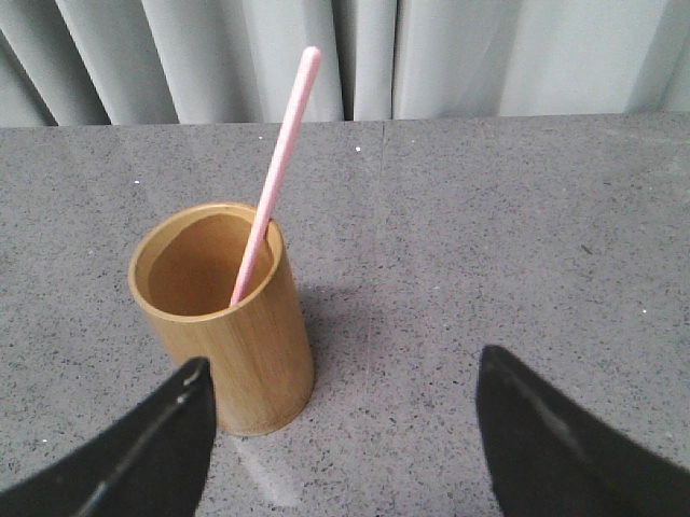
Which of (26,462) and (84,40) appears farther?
(84,40)

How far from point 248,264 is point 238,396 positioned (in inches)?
2.89

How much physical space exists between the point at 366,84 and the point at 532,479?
1.665 feet

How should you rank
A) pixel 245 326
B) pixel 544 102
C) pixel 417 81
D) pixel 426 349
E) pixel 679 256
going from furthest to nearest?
pixel 544 102 > pixel 417 81 > pixel 679 256 > pixel 426 349 > pixel 245 326

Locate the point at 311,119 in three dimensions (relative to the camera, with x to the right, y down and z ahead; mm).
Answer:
(-34, -140, 586)

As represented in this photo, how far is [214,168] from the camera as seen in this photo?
1.769 ft

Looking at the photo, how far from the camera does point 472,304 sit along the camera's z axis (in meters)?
0.396

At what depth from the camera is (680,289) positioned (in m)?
0.390

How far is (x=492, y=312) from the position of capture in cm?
38.9

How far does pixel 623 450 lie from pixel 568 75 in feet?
1.802

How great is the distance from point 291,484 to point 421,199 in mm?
267

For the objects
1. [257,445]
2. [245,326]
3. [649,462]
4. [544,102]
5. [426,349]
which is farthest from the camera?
[544,102]

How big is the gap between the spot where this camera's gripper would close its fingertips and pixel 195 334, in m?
0.150

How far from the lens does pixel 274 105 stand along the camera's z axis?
1.964 feet

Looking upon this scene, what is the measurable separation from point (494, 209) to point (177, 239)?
0.923 feet

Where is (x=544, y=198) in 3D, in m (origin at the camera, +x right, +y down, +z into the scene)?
(0.179, -0.042, 0.469)

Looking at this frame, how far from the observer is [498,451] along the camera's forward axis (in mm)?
101

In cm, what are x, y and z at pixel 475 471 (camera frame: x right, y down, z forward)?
(7.9, 13.2, 31.3)

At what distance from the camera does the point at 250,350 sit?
0.266 m

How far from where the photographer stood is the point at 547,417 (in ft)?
0.272

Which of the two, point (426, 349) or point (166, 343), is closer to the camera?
point (166, 343)

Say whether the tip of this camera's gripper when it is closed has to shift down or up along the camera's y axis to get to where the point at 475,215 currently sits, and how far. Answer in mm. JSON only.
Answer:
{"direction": "up", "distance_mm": 58}

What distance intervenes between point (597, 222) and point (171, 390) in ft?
1.402

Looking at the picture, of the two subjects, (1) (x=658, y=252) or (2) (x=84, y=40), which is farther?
(2) (x=84, y=40)

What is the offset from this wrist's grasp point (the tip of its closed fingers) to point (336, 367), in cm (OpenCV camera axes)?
(-0.6, 5.2, 25.1)

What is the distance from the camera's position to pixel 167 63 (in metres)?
0.555

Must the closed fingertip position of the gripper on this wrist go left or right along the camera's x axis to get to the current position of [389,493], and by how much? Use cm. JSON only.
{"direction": "right", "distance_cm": 2.5}
